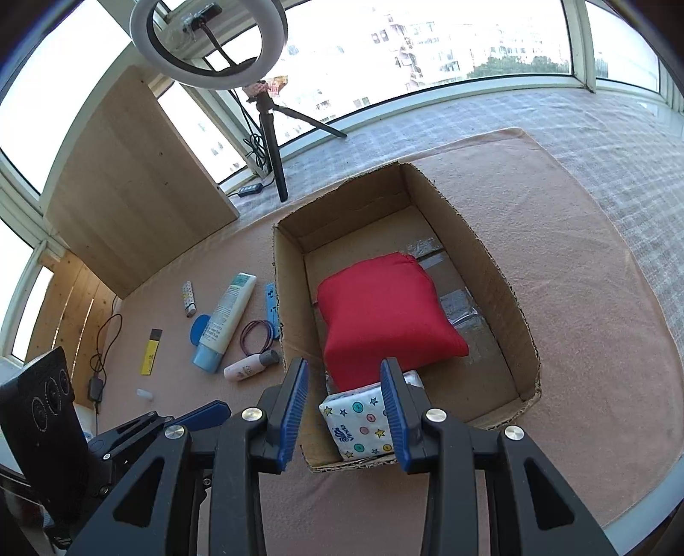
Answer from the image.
Pushing the wooden board at <134, 199> from its left side in the image, would it travel toward the middle or the edge of the photo?
A. the edge
B. the middle
B
Does the part of the wooden board at <134, 199> lie within pixel columns 0 to width / 2?
A. yes
B. no
A
